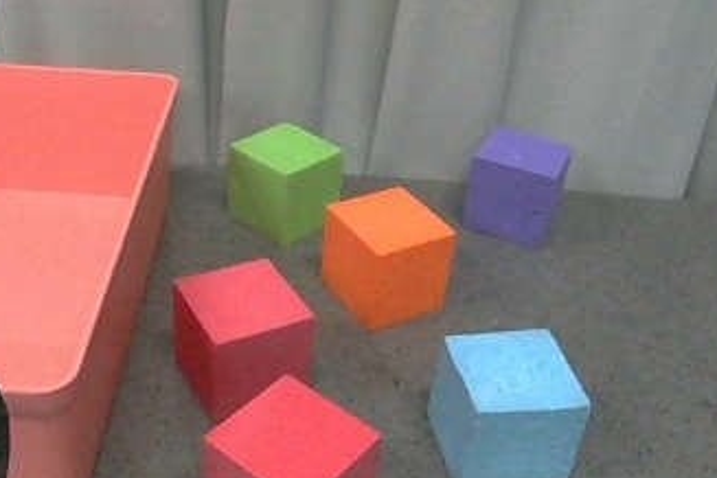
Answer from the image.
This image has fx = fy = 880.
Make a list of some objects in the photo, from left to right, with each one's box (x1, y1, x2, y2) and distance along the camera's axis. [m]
1. pink cube: [173, 259, 316, 423]; 0.464 m
2. green cube: [228, 123, 344, 246]; 0.604 m
3. orange cube: [322, 186, 456, 331]; 0.532 m
4. purple cube: [463, 127, 572, 248]; 0.633 m

